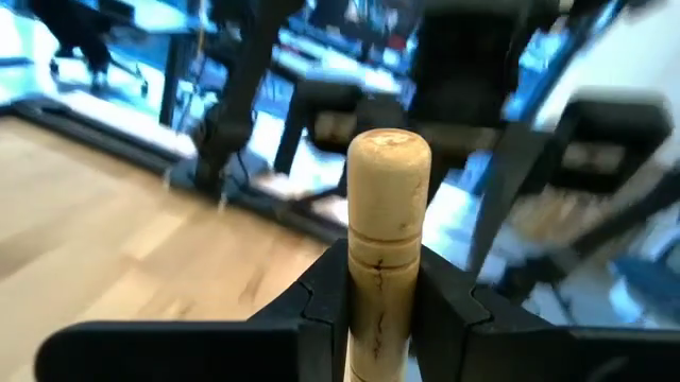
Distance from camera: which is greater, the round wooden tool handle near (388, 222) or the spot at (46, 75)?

spot at (46, 75)

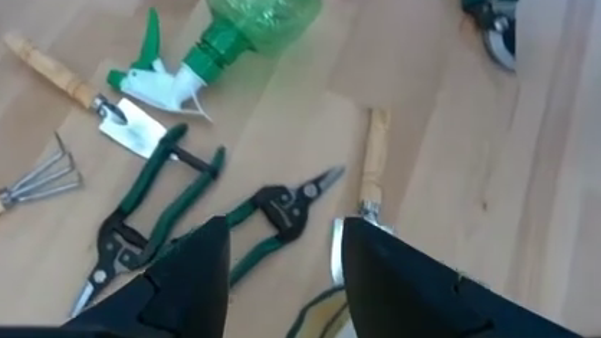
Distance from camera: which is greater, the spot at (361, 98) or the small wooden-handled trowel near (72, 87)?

spot at (361, 98)

